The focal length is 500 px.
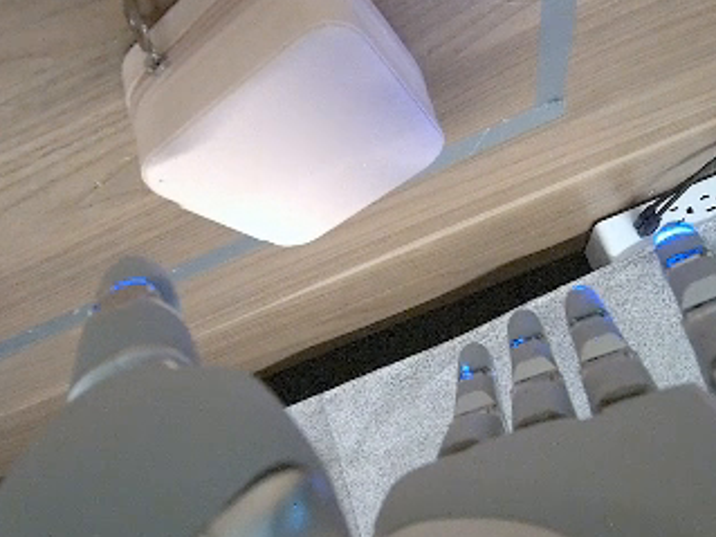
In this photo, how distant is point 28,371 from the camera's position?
0.415 m

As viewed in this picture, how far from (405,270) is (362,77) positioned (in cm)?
28.6

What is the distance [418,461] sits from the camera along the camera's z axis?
1.513ft

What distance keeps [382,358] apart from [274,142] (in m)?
0.385

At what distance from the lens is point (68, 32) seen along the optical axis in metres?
0.193

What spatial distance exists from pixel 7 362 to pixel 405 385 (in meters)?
0.320

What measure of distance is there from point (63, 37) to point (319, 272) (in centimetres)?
23.9

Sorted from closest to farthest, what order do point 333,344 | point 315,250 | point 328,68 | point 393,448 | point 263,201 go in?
point 328,68
point 263,201
point 315,250
point 393,448
point 333,344

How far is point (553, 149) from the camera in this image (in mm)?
343

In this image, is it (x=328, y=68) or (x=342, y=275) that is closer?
(x=328, y=68)

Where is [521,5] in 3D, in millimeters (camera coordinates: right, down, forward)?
(77, -111, 229)

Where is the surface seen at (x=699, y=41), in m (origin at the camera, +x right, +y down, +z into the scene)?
(0.204, -0.124, 0.283)

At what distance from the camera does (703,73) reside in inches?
12.20

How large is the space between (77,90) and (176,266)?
14.3cm

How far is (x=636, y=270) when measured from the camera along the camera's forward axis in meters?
0.449

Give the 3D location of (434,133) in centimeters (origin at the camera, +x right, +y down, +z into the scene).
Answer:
(3.3, -5.2, 21.0)

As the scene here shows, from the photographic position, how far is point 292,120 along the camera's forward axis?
181 millimetres

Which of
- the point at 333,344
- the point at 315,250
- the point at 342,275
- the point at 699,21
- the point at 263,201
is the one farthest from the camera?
the point at 333,344

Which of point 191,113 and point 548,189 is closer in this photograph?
point 191,113

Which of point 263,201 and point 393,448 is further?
point 393,448

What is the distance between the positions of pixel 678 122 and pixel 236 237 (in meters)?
0.329

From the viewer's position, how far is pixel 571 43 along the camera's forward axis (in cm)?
25.8

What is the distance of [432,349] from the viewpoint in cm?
49.0
